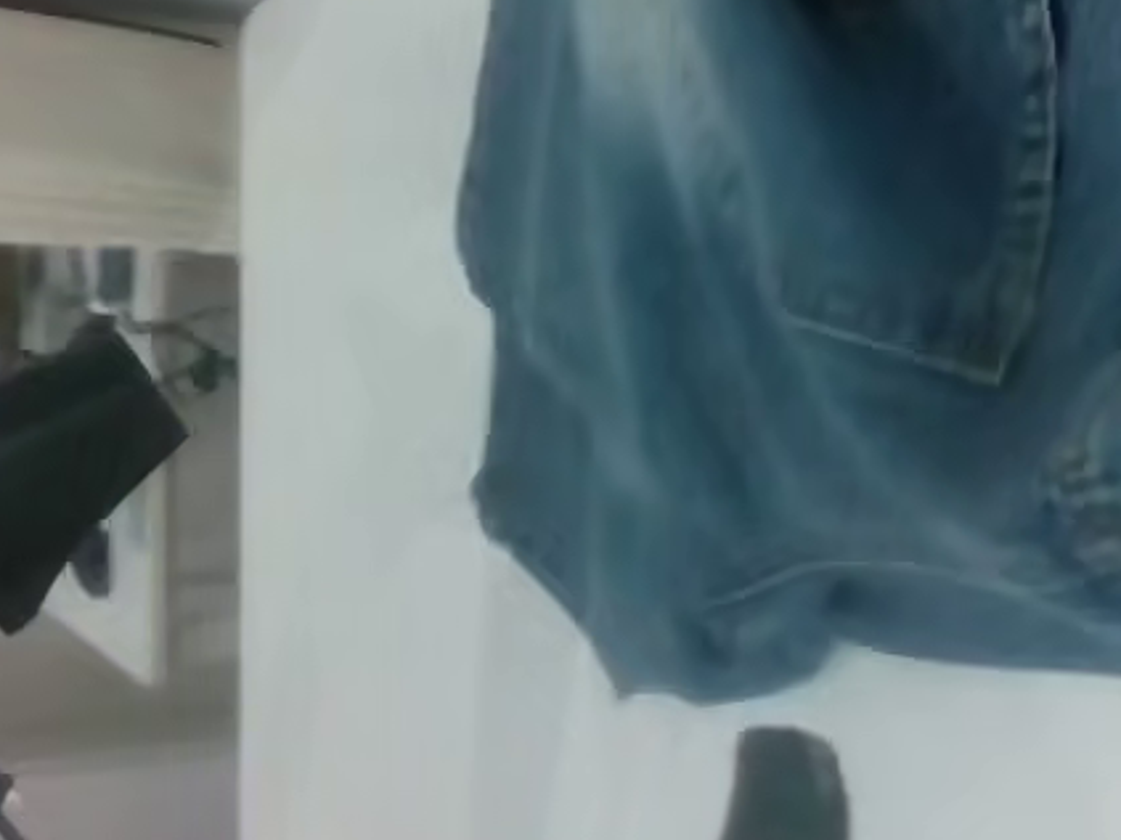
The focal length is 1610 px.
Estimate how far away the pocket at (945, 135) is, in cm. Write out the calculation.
True size ~ 5.5 cm
Endpoints: (802, 122), (1055, 146)
Size in pixels = sqrt((1055 - 802)**2 + (146 - 122)**2) = 254 px
Distance from the camera = focal length * true size / size in pixels = 1610 * 5.5 / 254 = 34.9 cm
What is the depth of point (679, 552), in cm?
46.4
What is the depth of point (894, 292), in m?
0.332
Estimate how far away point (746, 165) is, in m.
0.373
